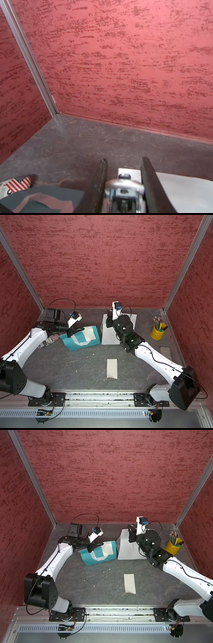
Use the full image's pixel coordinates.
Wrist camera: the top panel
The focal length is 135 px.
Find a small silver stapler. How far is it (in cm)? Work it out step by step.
Location: (124, 189)
Edge pixels: (104, 193), (144, 193)
Size in the image = 144 - 104 = 40 px
True size ≈ 1.9 cm
Depth = focal length * true size / size in the image = 135 * 1.9 / 40 = 6.4 cm
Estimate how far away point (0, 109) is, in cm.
58.2
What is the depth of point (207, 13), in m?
0.337
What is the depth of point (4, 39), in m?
0.581
